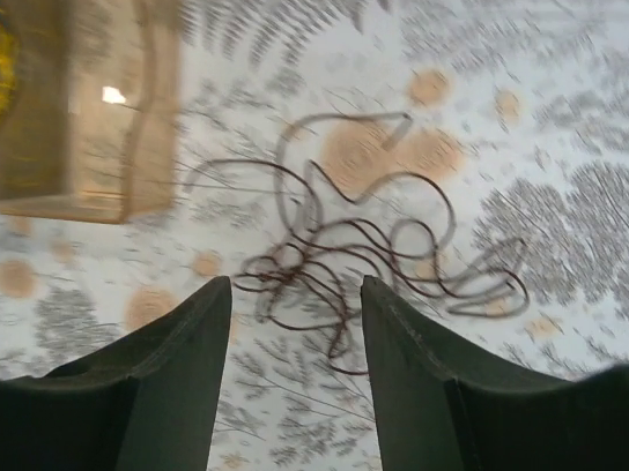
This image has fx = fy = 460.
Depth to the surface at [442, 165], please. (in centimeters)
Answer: The camera is separated from the surface at [442, 165] by 26.6 cm.
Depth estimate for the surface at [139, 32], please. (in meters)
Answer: The depth of the surface at [139, 32] is 0.279 m.
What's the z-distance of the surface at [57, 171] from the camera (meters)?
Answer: The camera is separated from the surface at [57, 171] by 0.288 m.
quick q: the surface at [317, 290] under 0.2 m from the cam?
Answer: No.
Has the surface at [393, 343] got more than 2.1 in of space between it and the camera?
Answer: Yes.
